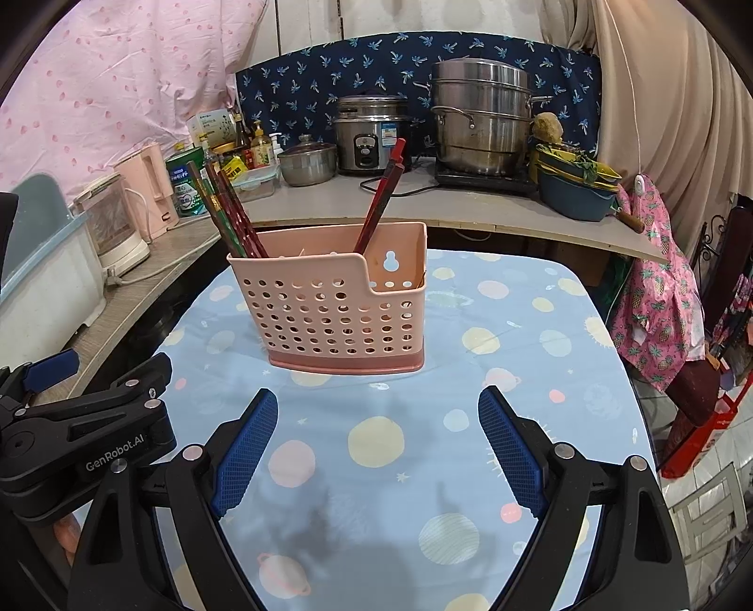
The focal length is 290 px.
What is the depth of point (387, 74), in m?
0.79
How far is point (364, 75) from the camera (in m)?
0.81
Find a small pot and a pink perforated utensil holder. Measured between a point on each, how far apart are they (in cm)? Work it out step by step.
Small pot: at (307, 164), depth ≈ 76.6 cm
Pink perforated utensil holder: at (328, 308), depth ≈ 26.8 cm
Offset across the image ≈ 47.4 cm
Depth offset = 76.6 - 26.8 = 49.8 cm
Straight-line distance = sqrt(offset across the image^2 + depth offset^2) = sqrt(47.4^2 + 49.8^2) = 68.8 cm
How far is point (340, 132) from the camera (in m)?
0.76
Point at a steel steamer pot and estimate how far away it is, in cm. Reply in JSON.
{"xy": [482, 98], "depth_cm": 52.7}
